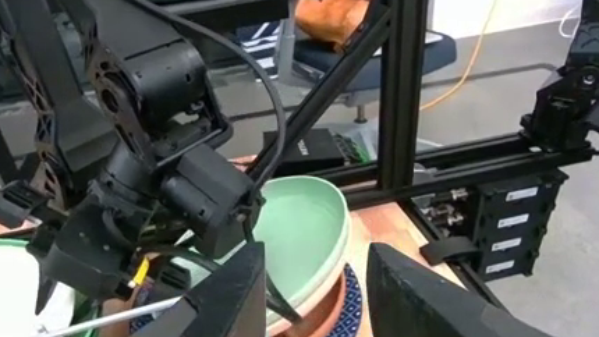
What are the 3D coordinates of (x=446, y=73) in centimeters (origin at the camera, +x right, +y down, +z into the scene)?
(86.2, -56.2, 276.9)

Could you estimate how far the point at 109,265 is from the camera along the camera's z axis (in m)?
0.315

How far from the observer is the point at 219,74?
10.297ft

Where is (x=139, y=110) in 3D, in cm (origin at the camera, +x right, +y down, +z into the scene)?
(-10.6, -3.8, 29.3)

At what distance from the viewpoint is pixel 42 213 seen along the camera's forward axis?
1.179 ft

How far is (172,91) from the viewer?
0.299 meters

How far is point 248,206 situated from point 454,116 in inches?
85.44

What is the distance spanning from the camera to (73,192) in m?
0.429

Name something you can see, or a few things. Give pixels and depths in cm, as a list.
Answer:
- pale teal plate (298, 216): 45.2 cm

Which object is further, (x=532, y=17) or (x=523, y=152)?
(x=532, y=17)

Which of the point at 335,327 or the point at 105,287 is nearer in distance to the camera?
the point at 105,287

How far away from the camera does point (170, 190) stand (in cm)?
32.2

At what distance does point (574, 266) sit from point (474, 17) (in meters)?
2.102

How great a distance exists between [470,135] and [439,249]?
179.6 cm

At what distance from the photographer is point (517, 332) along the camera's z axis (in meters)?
0.065

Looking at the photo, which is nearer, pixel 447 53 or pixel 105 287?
pixel 105 287

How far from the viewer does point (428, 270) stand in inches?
3.47

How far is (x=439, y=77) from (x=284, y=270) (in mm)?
2553
